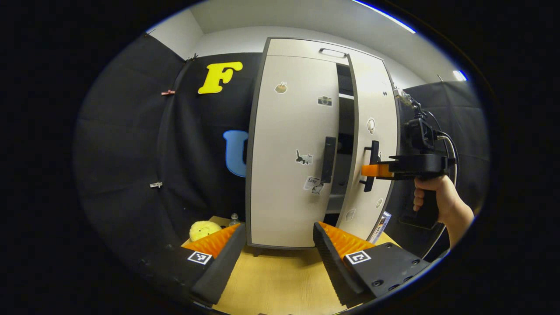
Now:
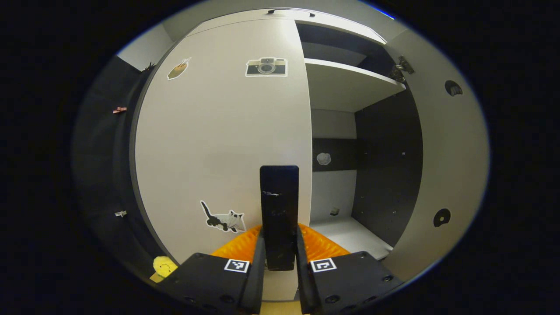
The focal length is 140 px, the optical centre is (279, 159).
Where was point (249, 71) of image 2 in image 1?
[318, 102]
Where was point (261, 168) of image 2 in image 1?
[326, 137]
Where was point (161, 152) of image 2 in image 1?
[277, 128]
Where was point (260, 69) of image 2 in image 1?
[322, 101]
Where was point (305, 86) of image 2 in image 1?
[337, 112]
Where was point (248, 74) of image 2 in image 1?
[318, 103]
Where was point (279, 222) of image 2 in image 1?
[329, 154]
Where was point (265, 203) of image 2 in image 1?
[326, 147]
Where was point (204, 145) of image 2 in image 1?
[301, 128]
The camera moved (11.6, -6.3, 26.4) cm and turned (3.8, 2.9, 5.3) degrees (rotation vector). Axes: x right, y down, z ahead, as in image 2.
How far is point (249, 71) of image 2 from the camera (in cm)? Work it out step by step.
Match in image 1: (318, 102)
Lens distortion: too large to triangulate
Depth by eye ≈ 13.1 cm
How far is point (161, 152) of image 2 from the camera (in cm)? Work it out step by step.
Match in image 1: (277, 128)
Lens distortion: too large to triangulate
Depth by eye ≈ 13.1 cm
